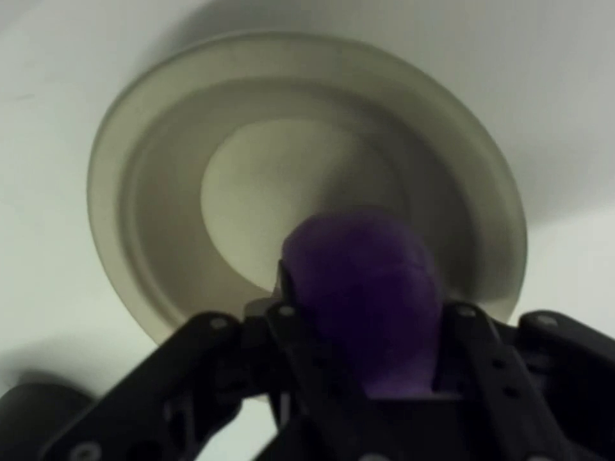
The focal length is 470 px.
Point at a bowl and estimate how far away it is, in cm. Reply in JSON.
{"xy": [282, 125], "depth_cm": 17.6}
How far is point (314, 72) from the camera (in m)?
0.135
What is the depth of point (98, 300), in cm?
27.8
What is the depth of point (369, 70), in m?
0.131
